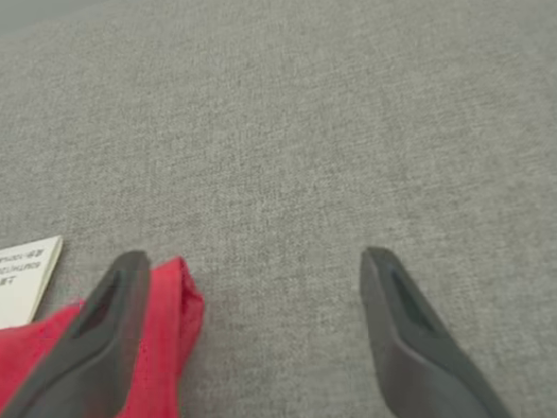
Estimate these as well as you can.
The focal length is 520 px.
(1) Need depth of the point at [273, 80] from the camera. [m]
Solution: 0.176 metres
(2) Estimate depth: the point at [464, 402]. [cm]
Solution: 7.1 centimetres
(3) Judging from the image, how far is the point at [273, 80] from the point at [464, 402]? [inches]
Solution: 5.0 inches
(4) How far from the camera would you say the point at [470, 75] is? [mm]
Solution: 154 millimetres
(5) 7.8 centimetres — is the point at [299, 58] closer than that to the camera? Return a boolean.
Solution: False
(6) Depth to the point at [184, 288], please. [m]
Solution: 0.127 metres
